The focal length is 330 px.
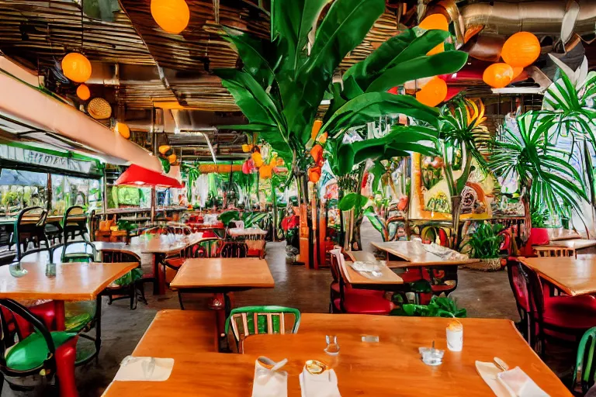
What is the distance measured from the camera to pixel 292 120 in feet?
4.81

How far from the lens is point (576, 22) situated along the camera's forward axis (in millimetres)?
3080

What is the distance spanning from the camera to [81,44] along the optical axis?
362 cm

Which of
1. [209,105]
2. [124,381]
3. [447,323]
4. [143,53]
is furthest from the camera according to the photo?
[209,105]

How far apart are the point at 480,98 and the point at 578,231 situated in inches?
141

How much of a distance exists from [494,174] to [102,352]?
789 centimetres

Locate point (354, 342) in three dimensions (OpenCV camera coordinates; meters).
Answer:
(0.26, 0.67, 1.56)

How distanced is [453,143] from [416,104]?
592cm

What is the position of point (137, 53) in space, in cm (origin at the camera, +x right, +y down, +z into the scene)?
(-187, -169, 388)

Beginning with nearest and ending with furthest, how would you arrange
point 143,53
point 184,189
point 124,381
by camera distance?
1. point 124,381
2. point 143,53
3. point 184,189

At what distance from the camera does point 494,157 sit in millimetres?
5777

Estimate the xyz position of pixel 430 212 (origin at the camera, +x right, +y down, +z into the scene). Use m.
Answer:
(3.31, 0.34, 8.32)

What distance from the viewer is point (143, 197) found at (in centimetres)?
1593

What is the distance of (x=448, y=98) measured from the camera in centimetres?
582

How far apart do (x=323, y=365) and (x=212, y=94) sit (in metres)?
4.33

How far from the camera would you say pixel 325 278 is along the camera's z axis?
5906 mm

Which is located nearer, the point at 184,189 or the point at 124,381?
the point at 124,381

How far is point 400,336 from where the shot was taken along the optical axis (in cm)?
163

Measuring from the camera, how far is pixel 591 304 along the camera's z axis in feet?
9.61

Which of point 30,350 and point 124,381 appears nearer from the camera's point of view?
point 124,381

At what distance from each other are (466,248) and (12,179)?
11.0 metres

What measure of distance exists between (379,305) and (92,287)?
225cm

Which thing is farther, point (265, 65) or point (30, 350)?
point (30, 350)
